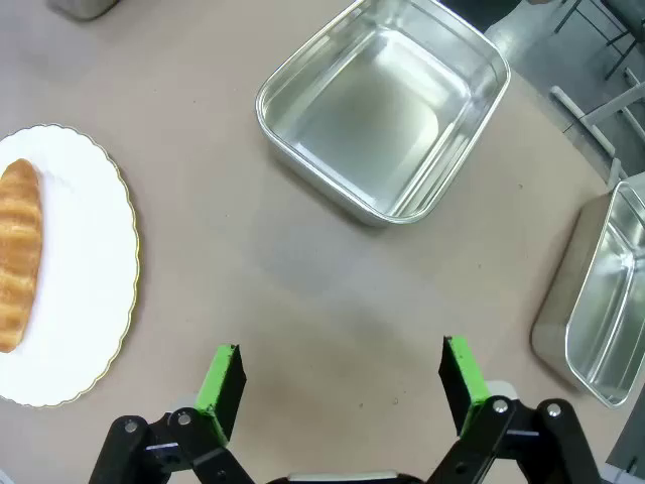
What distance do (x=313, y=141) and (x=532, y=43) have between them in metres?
1.860

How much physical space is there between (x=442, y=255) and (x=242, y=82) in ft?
0.680

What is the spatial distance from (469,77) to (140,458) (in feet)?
1.101

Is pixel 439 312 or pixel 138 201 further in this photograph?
pixel 439 312

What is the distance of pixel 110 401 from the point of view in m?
0.220

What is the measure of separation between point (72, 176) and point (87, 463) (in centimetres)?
22.6

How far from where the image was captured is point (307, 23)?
277mm

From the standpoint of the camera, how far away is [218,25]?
0.266 m

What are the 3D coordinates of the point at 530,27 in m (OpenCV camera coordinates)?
(1.098, -1.176, 1.443)

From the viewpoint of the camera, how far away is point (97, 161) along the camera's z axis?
226 millimetres

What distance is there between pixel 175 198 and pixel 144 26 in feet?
0.574

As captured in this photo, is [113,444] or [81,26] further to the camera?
[81,26]

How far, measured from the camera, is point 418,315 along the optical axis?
0.259 meters

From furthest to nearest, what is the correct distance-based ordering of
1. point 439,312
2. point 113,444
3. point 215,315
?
point 439,312
point 215,315
point 113,444

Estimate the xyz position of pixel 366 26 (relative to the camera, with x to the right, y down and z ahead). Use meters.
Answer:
(0.036, -0.187, 0.265)

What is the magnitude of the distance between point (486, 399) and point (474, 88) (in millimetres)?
273

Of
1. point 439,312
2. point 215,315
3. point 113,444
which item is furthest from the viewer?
point 439,312

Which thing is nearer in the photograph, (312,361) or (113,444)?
(113,444)

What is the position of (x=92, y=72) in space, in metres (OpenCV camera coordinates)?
(-0.203, -0.156, 0.246)

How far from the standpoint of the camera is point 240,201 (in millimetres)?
252

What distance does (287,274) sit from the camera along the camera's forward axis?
0.820 ft

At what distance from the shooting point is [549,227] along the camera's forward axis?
0.284 metres

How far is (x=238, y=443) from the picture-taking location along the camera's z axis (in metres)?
0.230
